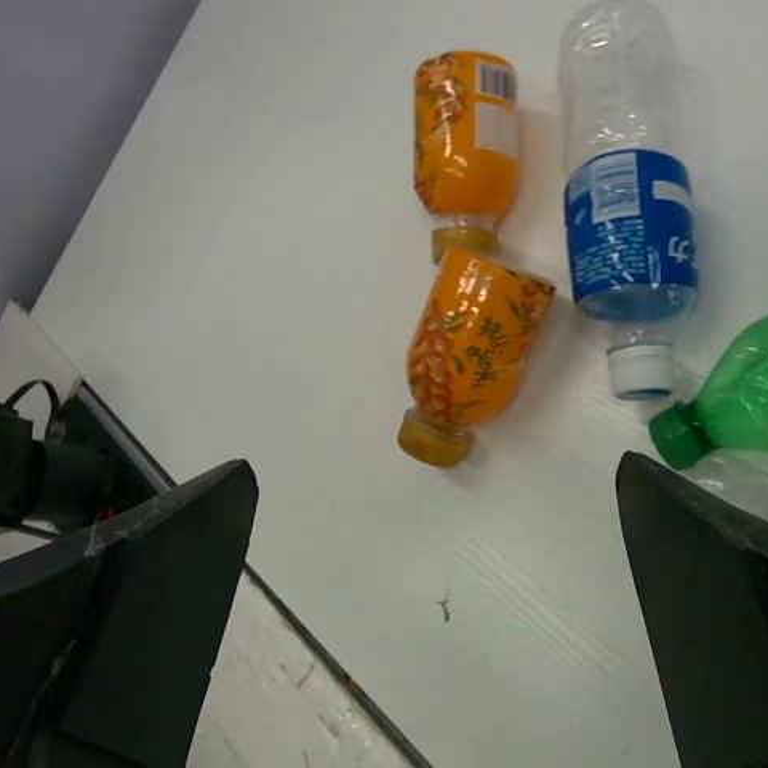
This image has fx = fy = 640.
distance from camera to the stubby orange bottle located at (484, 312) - 31.3 cm
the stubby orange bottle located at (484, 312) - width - 6.1 cm
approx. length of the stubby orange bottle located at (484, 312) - 11.4 cm
